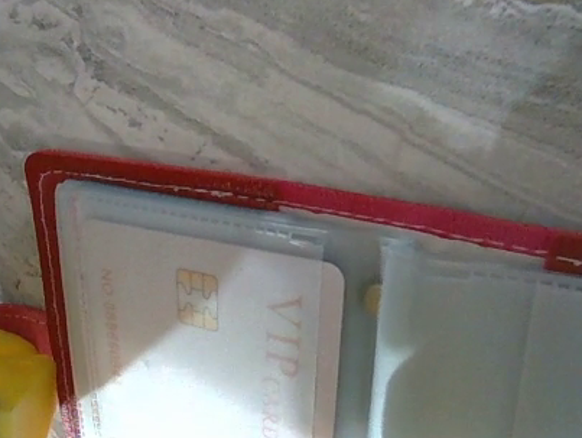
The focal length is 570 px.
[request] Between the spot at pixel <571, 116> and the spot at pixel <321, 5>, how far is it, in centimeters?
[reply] 3.9
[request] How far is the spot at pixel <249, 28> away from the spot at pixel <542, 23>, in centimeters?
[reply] 4.3
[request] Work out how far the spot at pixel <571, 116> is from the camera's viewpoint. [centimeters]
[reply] 7.8
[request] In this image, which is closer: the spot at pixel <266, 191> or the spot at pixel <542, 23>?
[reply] spot at pixel <542, 23>
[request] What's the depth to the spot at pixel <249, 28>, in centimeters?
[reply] 9.3
